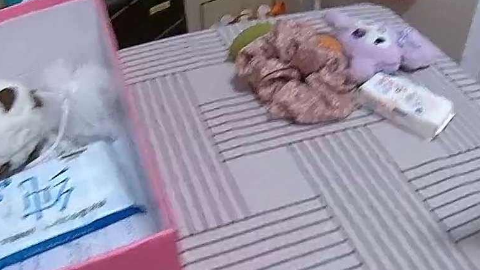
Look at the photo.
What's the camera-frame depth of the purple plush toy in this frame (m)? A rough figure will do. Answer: roughly 0.43 meters
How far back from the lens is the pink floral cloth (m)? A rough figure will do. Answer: roughly 0.40 meters
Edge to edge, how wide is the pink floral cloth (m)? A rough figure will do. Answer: roughly 0.08 meters
